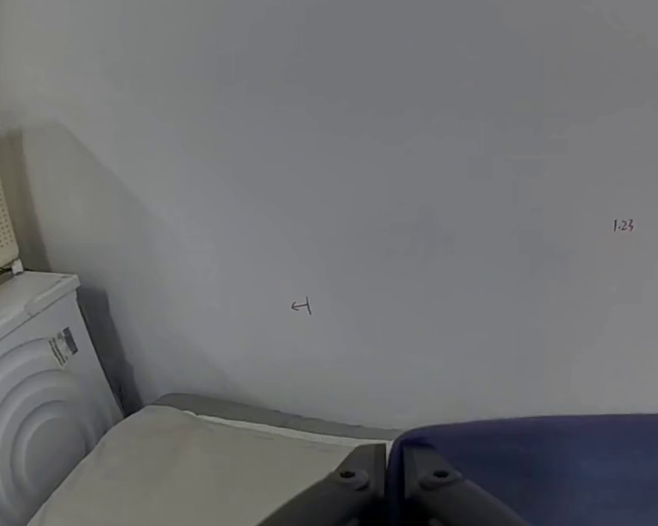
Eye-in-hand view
**Question:** Find the depth of the surface at (x=335, y=55).
**Answer:** The surface at (x=335, y=55) has a depth from the camera of 74.4 cm.

**Question:** What's the spatial distance between the surface at (x=70, y=435) and the surface at (x=645, y=77)?
**Answer:** The actual distance between the surface at (x=70, y=435) and the surface at (x=645, y=77) is close to 149.9 cm.

**Question:** I need the actual distance from the surface at (x=303, y=392) to the surface at (x=619, y=119), not the on-screen one.
**Answer:** As the crow flies, the surface at (x=303, y=392) to the surface at (x=619, y=119) is 90.5 cm.

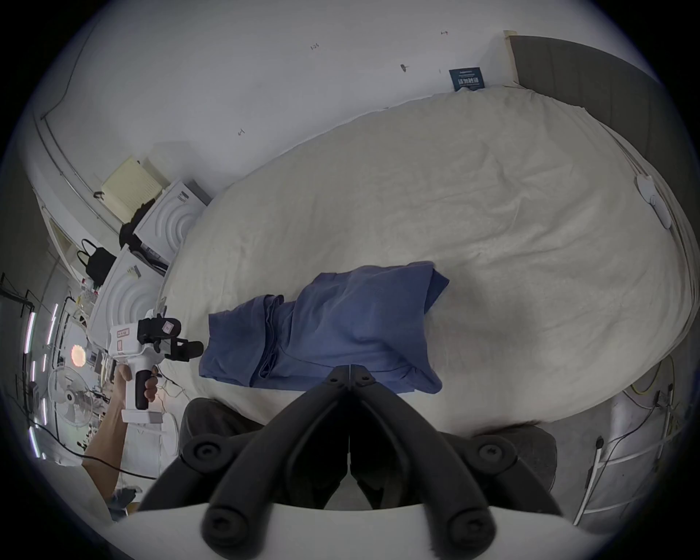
**Question:** Find the depth of the surface at (x=467, y=388).
**Answer:** The surface at (x=467, y=388) has a depth from the camera of 17.3 cm.

**Question:** What's the spatial distance between the surface at (x=189, y=197) and the surface at (x=438, y=142)?
**Answer:** The actual distance between the surface at (x=189, y=197) and the surface at (x=438, y=142) is close to 161.6 cm.

**Question:** I need the actual distance from the surface at (x=256, y=259) to the surface at (x=251, y=284), not the on-screen one.
**Answer:** As the crow flies, the surface at (x=256, y=259) to the surface at (x=251, y=284) is 6.8 cm.

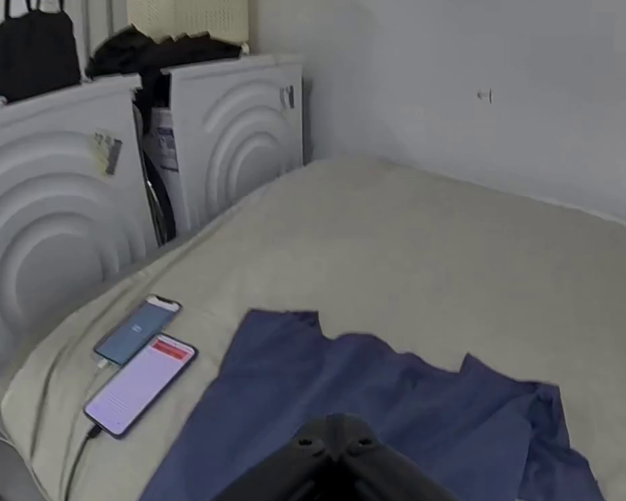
**Question:** Find the depth of the surface at (x=278, y=88).
**Answer:** The surface at (x=278, y=88) has a depth from the camera of 113.9 cm.

**Question:** What's the spatial distance between the surface at (x=227, y=287) and the surface at (x=117, y=187)?
**Answer:** The actual distance between the surface at (x=227, y=287) and the surface at (x=117, y=187) is close to 37.4 cm.

**Question:** I need the actual distance from the surface at (x=360, y=7) to the surface at (x=309, y=48), not the on-screen one.
**Answer:** As the crow flies, the surface at (x=360, y=7) to the surface at (x=309, y=48) is 25.6 cm.

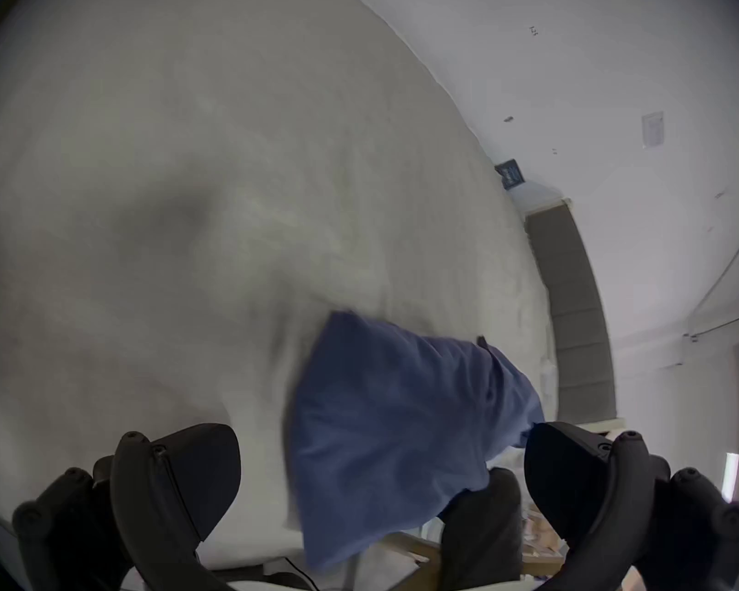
**Question:** Find the depth of the surface at (x=191, y=120).
**Answer:** The surface at (x=191, y=120) has a depth from the camera of 11.6 cm.

**Question:** What's the spatial distance between the surface at (x=191, y=120) and the surface at (x=304, y=215)?
**Answer:** The actual distance between the surface at (x=191, y=120) and the surface at (x=304, y=215) is close to 10.6 cm.

**Question:** I need the actual distance from the surface at (x=239, y=372) to the surface at (x=546, y=96), not the on-screen one.
**Answer:** As the crow flies, the surface at (x=239, y=372) to the surface at (x=546, y=96) is 138.6 cm.

